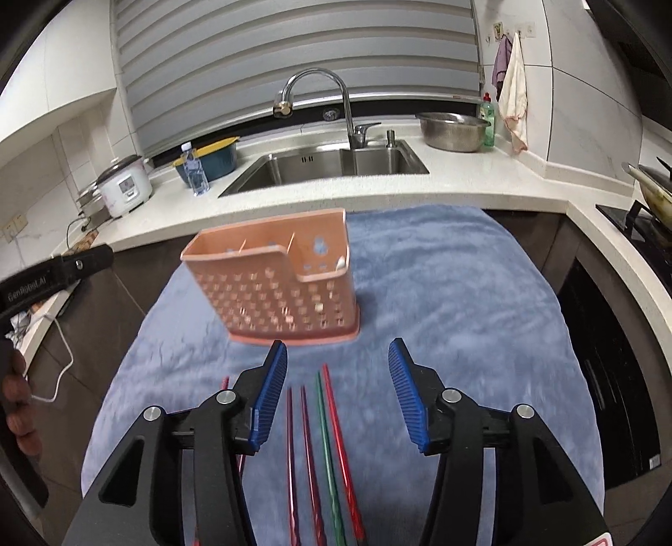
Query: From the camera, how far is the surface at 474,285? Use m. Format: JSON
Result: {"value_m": 0.343}
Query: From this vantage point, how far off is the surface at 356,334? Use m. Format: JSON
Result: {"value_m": 0.316}
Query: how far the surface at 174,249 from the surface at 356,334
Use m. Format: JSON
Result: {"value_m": 0.627}
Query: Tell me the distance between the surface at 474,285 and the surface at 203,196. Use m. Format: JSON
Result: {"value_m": 0.773}
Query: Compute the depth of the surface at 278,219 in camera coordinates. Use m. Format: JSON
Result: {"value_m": 0.280}
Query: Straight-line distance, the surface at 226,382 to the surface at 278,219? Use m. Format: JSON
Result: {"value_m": 0.208}
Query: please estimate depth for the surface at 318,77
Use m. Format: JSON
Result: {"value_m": 0.808}
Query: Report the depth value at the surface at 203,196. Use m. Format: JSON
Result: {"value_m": 0.709}
